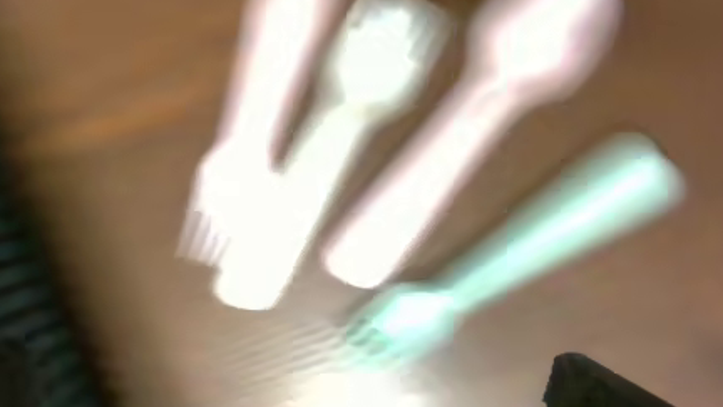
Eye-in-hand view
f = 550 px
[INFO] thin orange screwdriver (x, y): Not in view
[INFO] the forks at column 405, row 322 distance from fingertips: 16.2 centimeters
